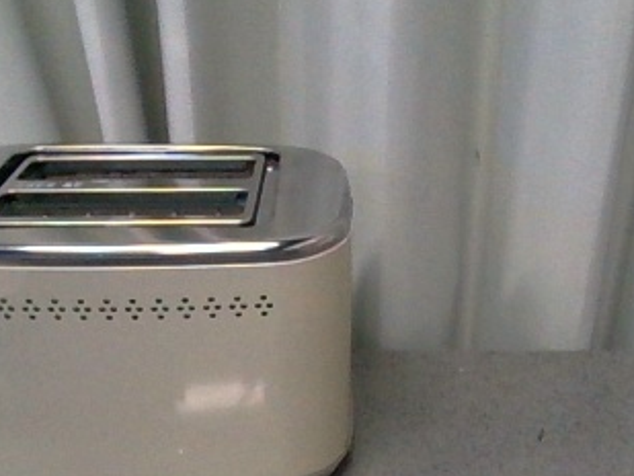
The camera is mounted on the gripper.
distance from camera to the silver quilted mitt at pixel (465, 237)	not found
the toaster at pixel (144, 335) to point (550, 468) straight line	0.278 meters
